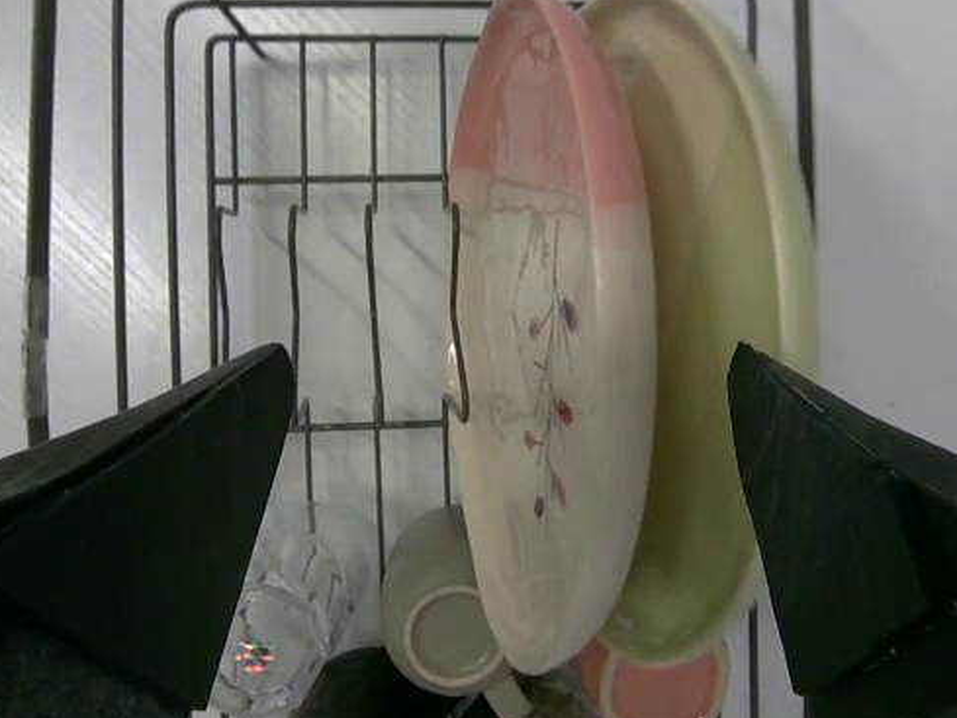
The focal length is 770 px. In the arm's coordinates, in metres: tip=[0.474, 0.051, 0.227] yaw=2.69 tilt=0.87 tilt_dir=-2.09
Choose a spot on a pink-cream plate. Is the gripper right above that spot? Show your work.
Pink-cream plate: at (548, 372)
Going straight down, the gripper lands at: (497, 322)
Error right in the picture: about 0.014 m
Error up in the picture: about -0.011 m
Picture right, in the arm's axes = (cos(yaw), sin(yaw)) = (cos(2.69), sin(2.69)) = (-0.900, 0.436)
Picture up, in the arm's axes = (-sin(yaw), cos(yaw)) = (-0.436, -0.900)
Move = error right * picture right + error up * picture up = 0.014 * (-0.900, 0.436) + (-0.011) * (-0.436, -0.900) = (-0.008, 0.016) m
New position = tip + move = (0.474, 0.051) + (-0.008, 0.016) = (0.466, 0.067) m
Distance to move = sqrt((-0.008)^2 + 0.016^2) = 0.018 m
Lined up (within 0.02 m)? 0.018 < 0.02, so yes
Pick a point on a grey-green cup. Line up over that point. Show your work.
Grey-green cup: at (445, 607)
Going straight down, the gripper lands at: (497, 322)
Error right in the picture: about -0.019 m
Error up in the picture: about -0.110 m
Picture right, in the arm's axes = (cos(yaw), sin(yaw)) = (cos(2.69), sin(2.69)) = (-0.900, 0.436)
Picture up, in the arm's axes = (-sin(yaw), cos(yaw)) = (-0.436, -0.900)
Move = error right * picture right + error up * picture up = -0.019 * (-0.900, 0.436) + (-0.110) * (-0.436, -0.900) = (0.065, 0.091) m
New position = tip + move = (0.474, 0.051) + (0.065, 0.091) = (0.539, 0.142) m
Distance to move = sqrt(0.065^2 + 0.091^2) = 0.112 m
Lined up to begin with (within 0.02 m)? 0.112 >= 0.02, so no
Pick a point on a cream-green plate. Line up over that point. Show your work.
Cream-green plate: at (732, 296)
Going straight down, the gripper lands at: (497, 322)
Error right in the picture: about 0.054 m
Error up in the picture: about 0.012 m
Picture right, in the arm's axes = (cos(yaw), sin(yaw)) = (cos(2.69), sin(2.69)) = (-0.900, 0.436)
Picture up, in the arm's axes = (-sin(yaw), cos(yaw)) = (-0.436, -0.900)
Move = error right * picture right + error up * picture up = 0.054 * (-0.900, 0.436) + 0.012 * (-0.436, -0.900) = (-0.054, 0.013) m
New position = tip + move = (0.474, 0.051) + (-0.054, 0.013) = (0.420, 0.064) m
Distance to move = sqrt((-0.054)^2 + 0.013^2) = 0.056 m
Lined up to begin with (within 0.02 m)? 0.056 >= 0.02, so no
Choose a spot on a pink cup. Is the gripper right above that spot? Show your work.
Pink cup: at (656, 691)
Going straight down, the gripper lands at: (497, 322)
Error right in the picture: about 0.054 m
Error up in the picture: about -0.124 m
Picture right, in the arm's axes = (cos(yaw), sin(yaw)) = (cos(2.69), sin(2.69)) = (-0.900, 0.436)
Picture up, in the arm's axes = (-sin(yaw), cos(yaw)) = (-0.436, -0.900)
Move = error right * picture right + error up * picture up = 0.054 * (-0.900, 0.436) + (-0.124) * (-0.436, -0.900) = (0.005, 0.135) m
New position = tip + move = (0.474, 0.051) + (0.005, 0.135) = (0.479, 0.186) m
Distance to move = sqrt(0.005^2 + 0.135^2) = 0.135 m
Lined up (within 0.02 m)? 0.135 >= 0.02, so no
